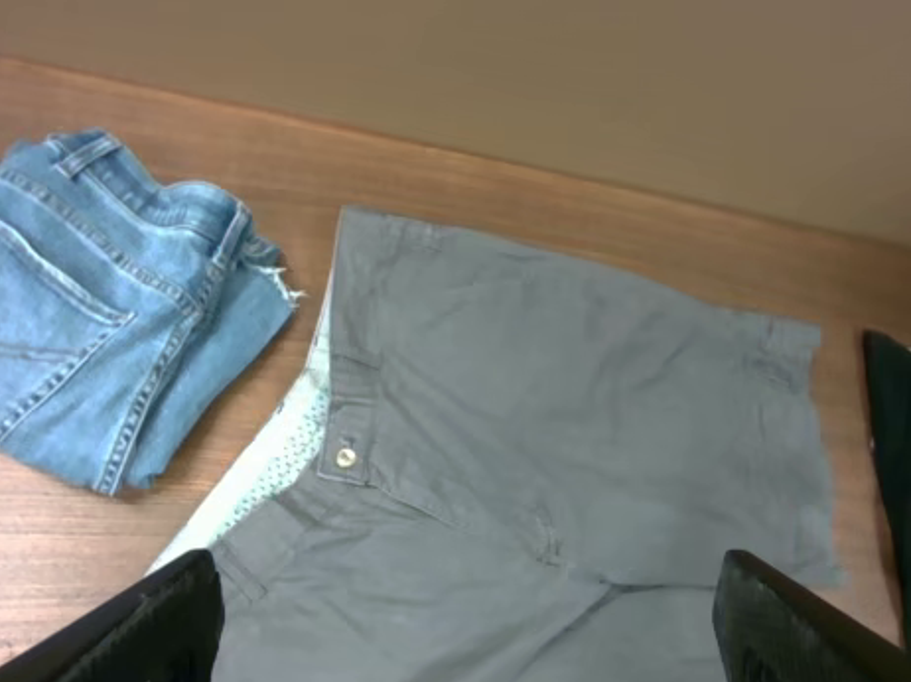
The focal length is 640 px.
**Question:** Measure the sideways offset of the cloth seen at (64,316) from the jaws.
**Answer:** Estimate: 11.0 inches left.

**Question:** Estimate the distance from the camera to the cloth seen at (64,316).
**Answer:** About 17.0 inches from the camera.

